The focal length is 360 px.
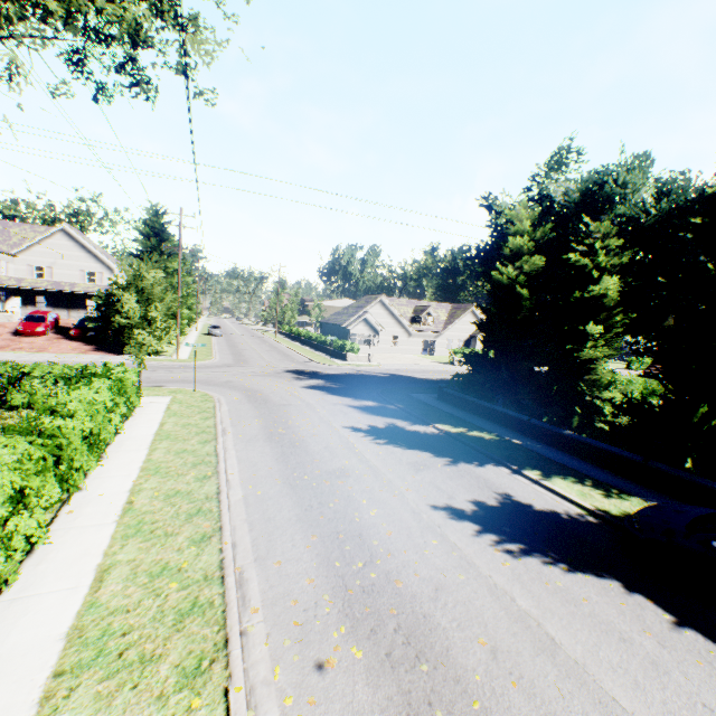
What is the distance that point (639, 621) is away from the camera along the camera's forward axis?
5840 millimetres

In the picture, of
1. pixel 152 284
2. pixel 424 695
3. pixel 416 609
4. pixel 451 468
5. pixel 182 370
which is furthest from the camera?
pixel 182 370

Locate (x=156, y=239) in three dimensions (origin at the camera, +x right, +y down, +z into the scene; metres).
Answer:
(-15.84, -9.26, 28.08)

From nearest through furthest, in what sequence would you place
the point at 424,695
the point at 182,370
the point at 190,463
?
1. the point at 424,695
2. the point at 190,463
3. the point at 182,370

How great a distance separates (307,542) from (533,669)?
4159mm

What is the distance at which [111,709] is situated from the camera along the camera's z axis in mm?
3895

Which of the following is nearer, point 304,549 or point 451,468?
point 304,549

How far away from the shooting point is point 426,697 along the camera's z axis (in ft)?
14.4

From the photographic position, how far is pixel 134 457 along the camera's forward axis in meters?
10.2

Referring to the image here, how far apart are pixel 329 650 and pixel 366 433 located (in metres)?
9.41

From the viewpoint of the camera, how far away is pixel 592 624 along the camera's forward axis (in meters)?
5.70

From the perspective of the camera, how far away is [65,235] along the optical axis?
4272 centimetres

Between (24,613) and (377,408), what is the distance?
14527 mm

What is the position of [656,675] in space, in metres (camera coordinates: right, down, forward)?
(4.10, 4.36, 4.92)

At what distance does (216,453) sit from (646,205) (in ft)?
64.1

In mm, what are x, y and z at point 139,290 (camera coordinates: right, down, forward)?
(-10558, -3267, 17281)

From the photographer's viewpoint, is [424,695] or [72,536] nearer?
[424,695]

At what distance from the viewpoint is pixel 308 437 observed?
13180 millimetres

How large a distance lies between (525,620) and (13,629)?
23.9 feet

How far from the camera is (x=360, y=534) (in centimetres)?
759

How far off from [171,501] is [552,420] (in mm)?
13592

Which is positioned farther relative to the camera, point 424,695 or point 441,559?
point 441,559

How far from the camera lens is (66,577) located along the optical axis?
566 centimetres
